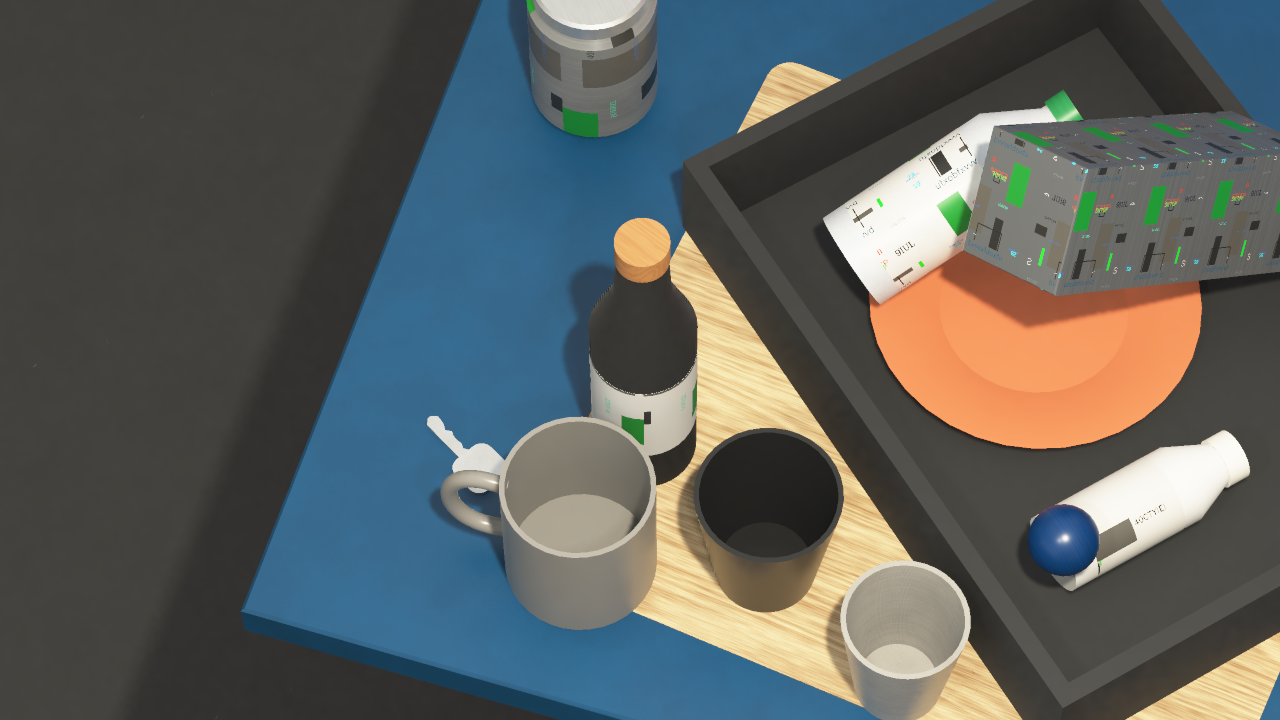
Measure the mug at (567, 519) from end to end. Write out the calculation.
Physical size ≈ 12.1 cm
Endpoints: (523, 438), (621, 618)
Size in pixels = √((621 - 523)² + (618 - 438)²) = 205 px
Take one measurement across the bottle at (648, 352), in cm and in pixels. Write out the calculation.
Physical size ≈ 5.9 cm
Endpoints: (589, 352), (697, 352)
Size in pixels = 697 - 589 = 108 px
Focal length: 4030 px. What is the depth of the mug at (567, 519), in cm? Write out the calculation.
Distance = focal length · physical size / size in pixels = 4030 · 12.1 / 205 = 237.9 cm
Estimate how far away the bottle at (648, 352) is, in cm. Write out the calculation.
Distance = focal length · physical size / size in pixels = 4030 · 5.9 / 108 = 220.2 cm
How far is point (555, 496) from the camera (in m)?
2.31
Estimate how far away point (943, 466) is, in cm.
232.4
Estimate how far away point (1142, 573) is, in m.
2.29
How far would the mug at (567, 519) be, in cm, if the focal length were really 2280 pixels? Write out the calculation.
Distance = focal length · physical size / size in pixels = 2280 · 12.1 / 205 = 134.6 cm
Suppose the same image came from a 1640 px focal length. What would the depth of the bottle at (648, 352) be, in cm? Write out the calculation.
Distance = focal length · physical size / size in pixels = 1640 · 5.9 / 108 = 89.6 cm
